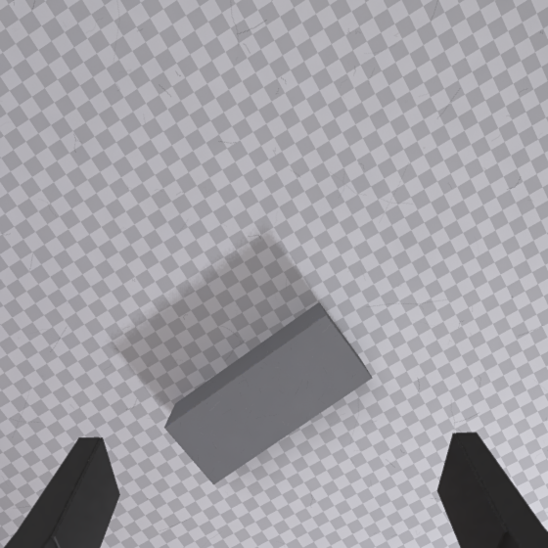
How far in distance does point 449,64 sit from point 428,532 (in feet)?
0.98

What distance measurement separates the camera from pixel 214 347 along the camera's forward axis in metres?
0.23

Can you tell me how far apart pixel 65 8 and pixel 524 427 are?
369 mm

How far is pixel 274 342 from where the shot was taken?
0.717ft

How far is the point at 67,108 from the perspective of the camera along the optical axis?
209 mm

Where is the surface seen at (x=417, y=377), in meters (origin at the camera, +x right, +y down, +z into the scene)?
(0.091, 0.066, 0.240)

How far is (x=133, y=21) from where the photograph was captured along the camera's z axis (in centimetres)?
20.2

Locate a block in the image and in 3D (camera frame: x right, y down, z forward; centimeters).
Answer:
[266,394], at (-0.4, 6.8, 21.0)

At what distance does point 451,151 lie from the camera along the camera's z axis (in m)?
0.22

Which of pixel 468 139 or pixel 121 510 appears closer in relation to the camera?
pixel 468 139

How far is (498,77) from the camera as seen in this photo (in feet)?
0.69

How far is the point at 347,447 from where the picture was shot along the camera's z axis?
247 mm

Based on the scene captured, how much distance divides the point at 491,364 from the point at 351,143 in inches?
6.44

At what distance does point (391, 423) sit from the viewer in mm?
245

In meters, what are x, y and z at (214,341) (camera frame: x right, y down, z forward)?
(-0.037, 0.042, 0.233)

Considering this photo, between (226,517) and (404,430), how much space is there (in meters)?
0.13

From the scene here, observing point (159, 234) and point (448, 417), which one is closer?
point (159, 234)

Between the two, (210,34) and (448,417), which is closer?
(210,34)
